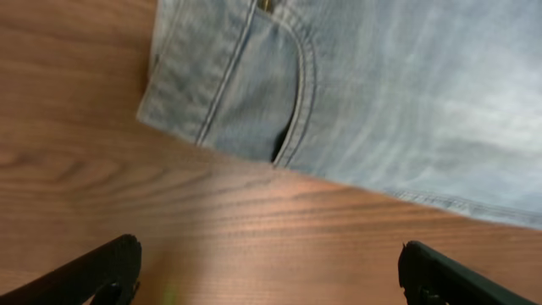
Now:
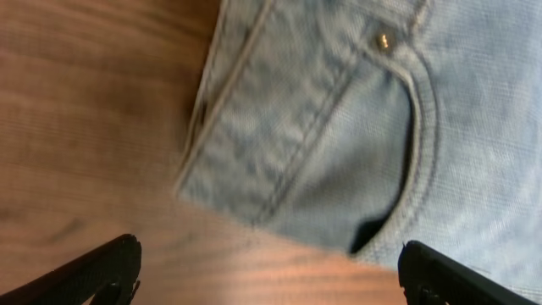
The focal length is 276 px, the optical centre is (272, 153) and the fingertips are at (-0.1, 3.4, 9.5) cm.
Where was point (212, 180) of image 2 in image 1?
[164, 106]
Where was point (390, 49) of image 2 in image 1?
[272, 7]
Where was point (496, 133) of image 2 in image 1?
[352, 64]
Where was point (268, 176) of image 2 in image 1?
[202, 103]
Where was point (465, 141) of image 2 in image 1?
[333, 69]
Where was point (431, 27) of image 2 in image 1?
out of view
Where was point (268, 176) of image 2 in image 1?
[203, 103]
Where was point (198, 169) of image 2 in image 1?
[154, 99]
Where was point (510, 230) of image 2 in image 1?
[378, 133]
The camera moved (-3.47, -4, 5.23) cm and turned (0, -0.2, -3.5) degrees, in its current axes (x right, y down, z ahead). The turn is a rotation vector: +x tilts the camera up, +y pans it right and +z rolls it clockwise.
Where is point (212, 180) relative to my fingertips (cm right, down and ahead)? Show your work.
Match in image 1: (164, 106)
Lens distortion: small
With the camera's turn undone = (164, 106) rotated by (0, 0.2, 3.5) degrees = (168, 100)
Disparity in y = 100 − 180 = -80 px
Pixels from centre = 100 − 153 = -53 px
Depth = (focal length × move down − pixels from centre × move ahead) / disparity = (276 × (-4) − (-53) × 5.23) / (-80) = (-1104 − (-277.19)) / (-80) = -826.81 / (-80) = 10.3 cm
Right of the camera = (x − centre x) × depth / focal length = (212 − 272) × 10.3 / 276 = -2.2 cm
Down from the camera = (y − centre y) × depth / focal length = (180 − 153) × 10.3 / 276 = 1.0 cm
Offset = (right, down, depth) − fingertips = (-2.2, 1.0, 10.3) − (-0.1, 3.4, 9.5) = (-2.1, -2.4, 0.8) cm
Between the fingers? no
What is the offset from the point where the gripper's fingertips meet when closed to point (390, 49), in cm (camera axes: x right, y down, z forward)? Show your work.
Match in image 1: (272, 7)
Lens distortion: small
With the camera's turn undone = (272, 7) rotated by (0, 0.2, 3.5) degrees = (282, 7)
Disparity in x = 282 − 390 = -108 px
Pixels from centre = 282 − 272 = 10 px
Depth = (focal length × move right − pixels from centre × move ahead) / disparity = (276 × (-3.47) − 10 × 5.23) / (-108) = (-957.72 − 52.3) / (-108) = -1010.02 / (-108) = 9.4 cm
Right of the camera = (x − centre x) × depth / focal length = (390 − 272) × 9.4 / 276 = 4.0 cm
Down from the camera = (y − centre y) × depth / focal length = (49 − 153) × 9.4 / 276 = -3.5 cm
Offset = (right, down, depth) − fingertips = (4.0, -3.5, 9.4) − (-0.1, 3.4, 9.5) = (4.1, -6.9, -0.1) cm
Between the fingers? no
